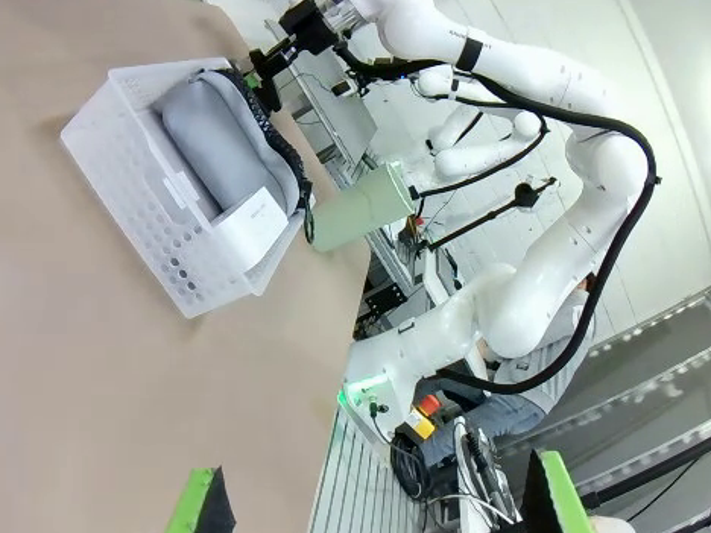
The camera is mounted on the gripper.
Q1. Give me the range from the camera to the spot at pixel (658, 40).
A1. The spot at pixel (658, 40) has a depth from the camera of 290.4 centimetres.

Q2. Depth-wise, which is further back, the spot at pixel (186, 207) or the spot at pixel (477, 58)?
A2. Of the spot at pixel (186, 207) and the spot at pixel (477, 58), the more distant from the viewpoint is the spot at pixel (477, 58).

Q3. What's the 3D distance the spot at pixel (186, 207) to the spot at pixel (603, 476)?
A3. distance from the spot at pixel (186, 207) to the spot at pixel (603, 476) is roughly 355.5 centimetres

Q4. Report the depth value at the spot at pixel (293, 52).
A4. Along the camera's viewing axis, the spot at pixel (293, 52) is 86.1 centimetres out.

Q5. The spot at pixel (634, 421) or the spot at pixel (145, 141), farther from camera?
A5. Of the spot at pixel (634, 421) and the spot at pixel (145, 141), the one with the larger depth is the spot at pixel (634, 421).

